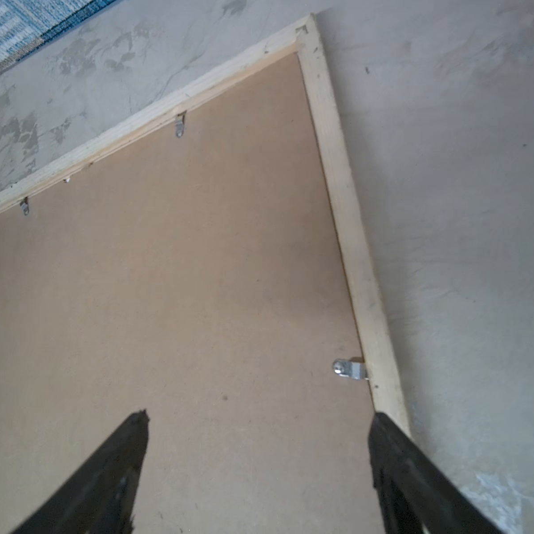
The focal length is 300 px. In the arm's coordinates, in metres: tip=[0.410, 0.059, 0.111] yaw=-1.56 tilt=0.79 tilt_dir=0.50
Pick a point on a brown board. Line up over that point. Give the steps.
Brown board: pixel (159, 295)
Where the gripper would land: (318, 389)
Offset right in the picture ≈ -0.118 m
Offset up in the picture ≈ 0.055 m
Picture right, in the arm's axes = (cos(yaw), sin(yaw)) = (cos(-1.56), sin(-1.56)) = (0.011, -1.000)
Picture up, in the arm's axes = (-sin(yaw), cos(yaw)) = (1.000, 0.011)
Move = offset right × picture right + offset up × picture up = -0.118 × (0.011, -1.000) + 0.055 × (1.000, 0.011) = (0.054, 0.119) m
New position = tip + move = (0.410, 0.059) + (0.054, 0.119) = (0.464, 0.178) m
Distance to move = √(0.054² + 0.119²) = 0.131 m
Lined up before the move (within 0.02 m)? 0.131 ≥ 0.02, so no
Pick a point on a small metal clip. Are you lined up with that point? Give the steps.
Small metal clip: pixel (352, 370)
Where the gripper would land: (318, 389)
Offset right in the picture ≈ 0.020 m
Offset up in the picture ≈ 0.011 m
Picture right, in the arm's axes = (cos(yaw), sin(yaw)) = (cos(-1.56), sin(-1.56)) = (0.011, -1.000)
Picture up, in the arm's axes = (-sin(yaw), cos(yaw)) = (1.000, 0.011)
Move = offset right × picture right + offset up × picture up = 0.020 × (0.011, -1.000) + 0.011 × (1.000, 0.011) = (0.011, -0.020) m
New position = tip + move = (0.410, 0.059) + (0.011, -0.020) = (0.421, 0.039) m
Distance to move = √(0.011² + (-0.020)²) = 0.023 m
Lined up (within 0.02 m)? 0.023 ≥ 0.02, so no
